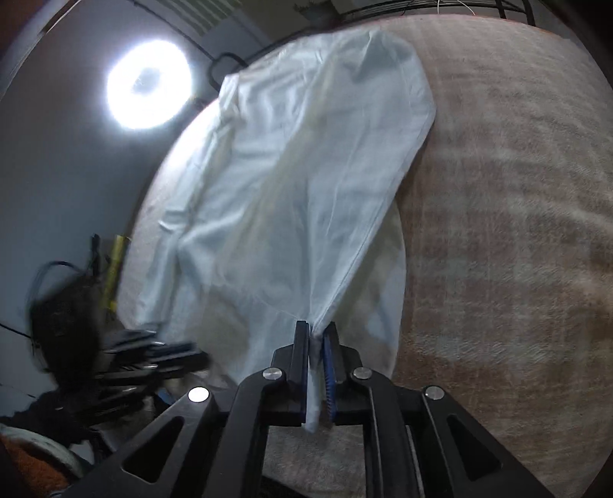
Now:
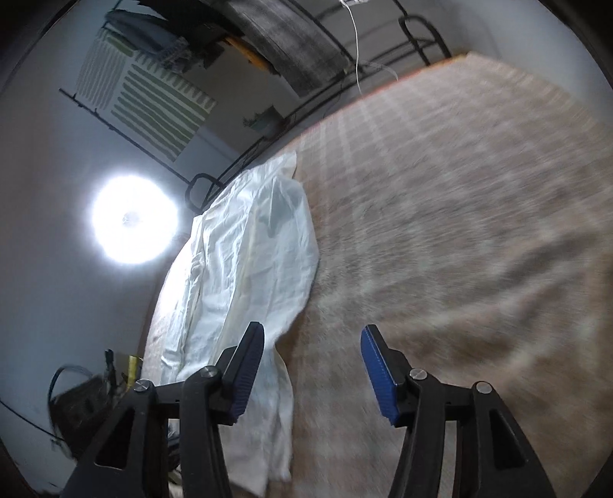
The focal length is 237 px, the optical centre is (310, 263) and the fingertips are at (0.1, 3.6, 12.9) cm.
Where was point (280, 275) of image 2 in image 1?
[376, 114]
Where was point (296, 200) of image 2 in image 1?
[404, 54]
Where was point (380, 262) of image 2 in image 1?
[517, 138]
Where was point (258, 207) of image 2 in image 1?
[338, 56]
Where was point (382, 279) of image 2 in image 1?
[522, 154]
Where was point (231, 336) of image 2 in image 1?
[285, 179]
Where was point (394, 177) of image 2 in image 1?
[514, 79]
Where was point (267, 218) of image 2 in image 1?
[354, 65]
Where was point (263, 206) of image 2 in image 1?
[349, 55]
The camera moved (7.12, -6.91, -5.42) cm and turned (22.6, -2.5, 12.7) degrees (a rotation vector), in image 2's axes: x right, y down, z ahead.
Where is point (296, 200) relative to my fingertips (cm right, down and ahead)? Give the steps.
In image 1: (404, 54)
Lens distortion: too large to triangulate
Depth by eye ≈ 28.1 cm
Right of the camera ≈ -1.6 cm
Down from the camera ≈ -7.7 cm
From the fingertips = (right, down, depth) - fingertips = (-1.6, -7.7, 28.1) - (0.1, 3.6, 12.9) = (-1.7, -11.3, 15.2) cm
Would closing now pinch that exact spot? no
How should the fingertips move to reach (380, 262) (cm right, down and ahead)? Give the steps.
In image 1: (517, 138)
Lens distortion: too large to triangulate
Depth by eye ≈ 17.0 cm
Right of the camera ≈ 5.2 cm
Down from the camera ≈ -0.1 cm
From the fingertips = (right, down, depth) - fingertips = (5.2, -0.1, 17.0) - (0.1, 3.6, 12.9) = (5.1, -3.7, 4.1) cm
Would closing now pinch that exact spot? no
